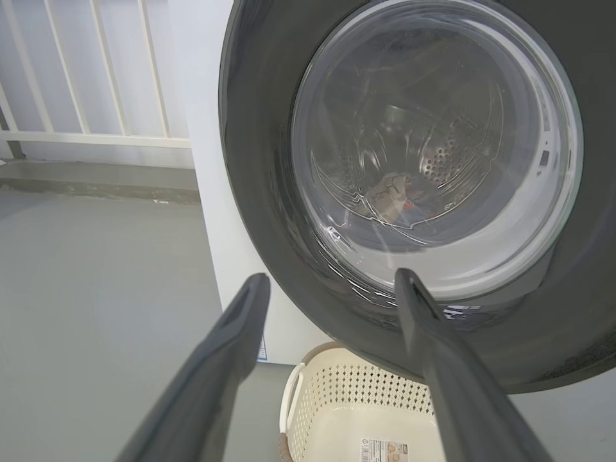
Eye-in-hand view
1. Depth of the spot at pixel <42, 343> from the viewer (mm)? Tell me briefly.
The distance between the lens and the spot at pixel <42, 343> is 671 mm.
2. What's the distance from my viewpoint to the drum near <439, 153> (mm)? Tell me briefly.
The drum near <439, 153> is at a depth of 381 mm.
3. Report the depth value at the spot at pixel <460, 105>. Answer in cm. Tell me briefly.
The distance from the camera to the spot at pixel <460, 105> is 34.6 cm.
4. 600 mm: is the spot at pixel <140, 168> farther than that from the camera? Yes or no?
yes
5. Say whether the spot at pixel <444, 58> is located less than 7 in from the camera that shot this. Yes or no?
no
